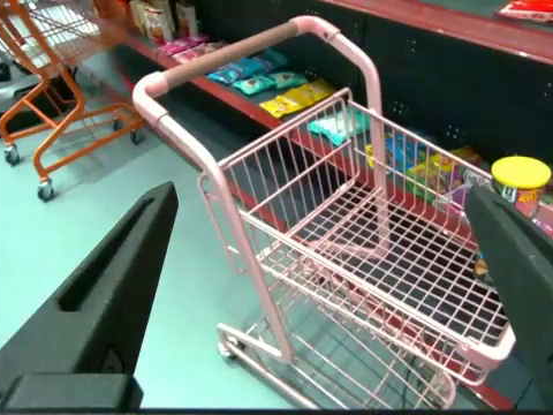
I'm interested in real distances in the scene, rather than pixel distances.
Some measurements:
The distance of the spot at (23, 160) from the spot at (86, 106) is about 47 centimeters.
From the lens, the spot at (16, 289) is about 140 centimeters away.
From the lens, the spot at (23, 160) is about 200 centimeters away.
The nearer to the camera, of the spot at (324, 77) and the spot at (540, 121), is the spot at (540, 121).
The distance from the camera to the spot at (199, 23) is 171 centimeters.
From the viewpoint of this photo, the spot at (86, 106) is 225 centimeters away.
